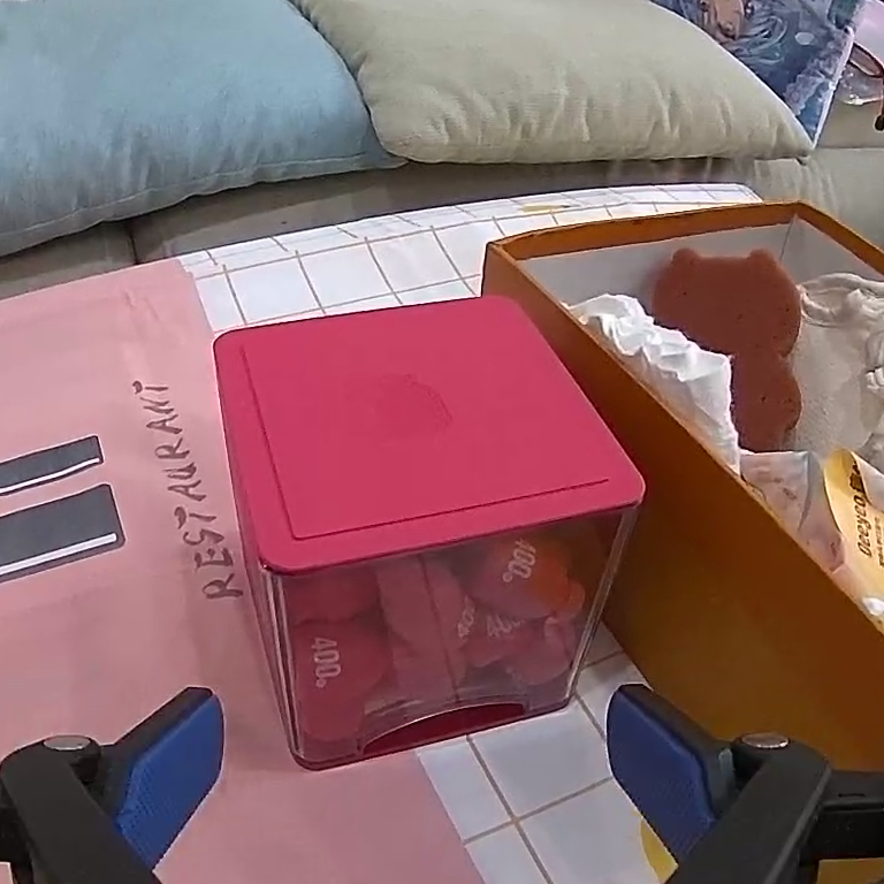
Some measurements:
Vertical direction of the brown bear-shaped sponge at x=733, y=303 from the orange box at x=728, y=615 in the frame: up
For the red lid at x=408, y=428 to get to the cream cloth mitt at x=874, y=381, it must be dragged across the image to the right.
The red-lidded box at x=440, y=501 is the target; the vertical direction the brown bear-shaped sponge at x=733, y=303 needs to travel in the image is down.
Left/right direction to push the brown bear-shaped sponge at x=733, y=303 to the cream cloth mitt at x=874, y=381: right.
Moving the orange box at x=728, y=615 over to the cream cloth mitt at x=874, y=381 requires a horizontal shift in the frame to the right.
compared to the cream cloth mitt at x=874, y=381, the red-lidded box at x=440, y=501 is more to the left in this shot.
